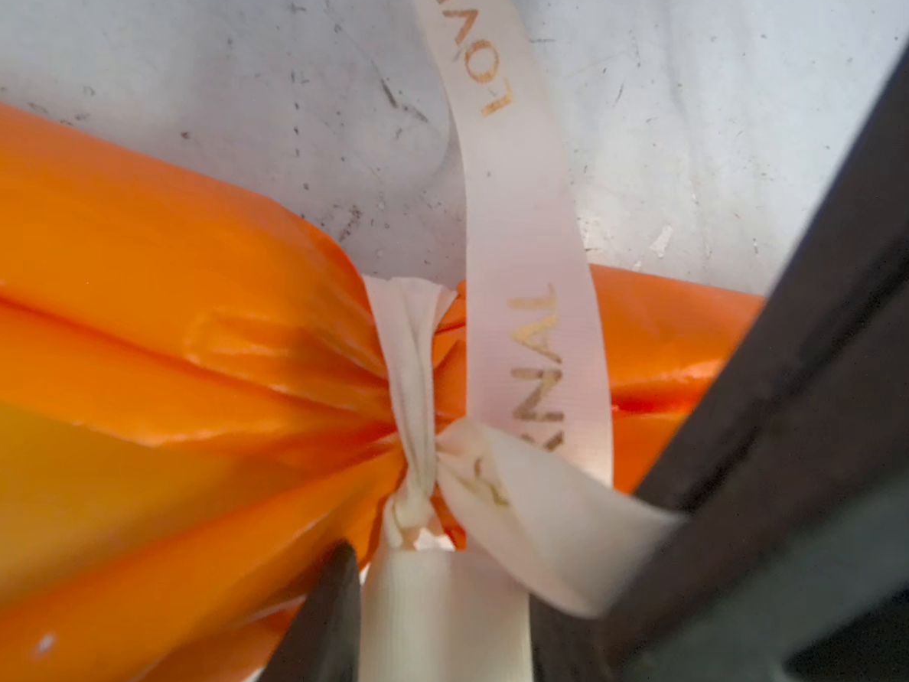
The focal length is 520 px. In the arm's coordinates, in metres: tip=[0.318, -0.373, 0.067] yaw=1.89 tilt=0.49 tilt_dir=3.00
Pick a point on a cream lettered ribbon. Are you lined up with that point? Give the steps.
Cream lettered ribbon: pixel (420, 637)
Where the gripper would land: (446, 583)
Error right in the image ≈ -0.005 m
Error up in the image ≈ -0.006 m
Image right, in the arm's axes = (cos(yaw), sin(yaw)) = (cos(1.89), sin(1.89)) = (-0.314, 0.949)
Image up, in the arm's axes = (-sin(yaw), cos(yaw)) = (-0.949, -0.314)
Move = error right * image right + error up * image up = -0.005 * (-0.314, 0.949) + (-0.006) * (-0.949, -0.314) = (0.007, -0.003) m
New position = tip + move = (0.318, -0.373) + (0.007, -0.003) = (0.325, -0.376) m
Distance to move = sqrt(0.007^2 + (-0.003)^2) = 0.008 m
Lined up (within 0.02 m)? 0.008 < 0.02, so yes
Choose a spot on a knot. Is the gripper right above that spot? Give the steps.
Knot: pixel (410, 503)
Where the gripper would land: (446, 583)
Error right in the image ≈ -0.006 m
Error up in the image ≈ 0.014 m
Image right, in the arm's axes = (cos(yaw), sin(yaw)) = (cos(1.89), sin(1.89)) = (-0.314, 0.949)
Image up, in the arm's axes = (-sin(yaw), cos(yaw)) = (-0.949, -0.314)
Move = error right * image right + error up * image up = -0.006 * (-0.314, 0.949) + 0.014 * (-0.949, -0.314) = (-0.011, -0.010) m
New position = tip + move = (0.318, -0.373) + (-0.011, -0.010) = (0.307, -0.383) m
Distance to move = sqrt((-0.011)^2 + (-0.010)^2) = 0.015 m
Lined up (within 0.02 m)? 0.015 < 0.02, so yes
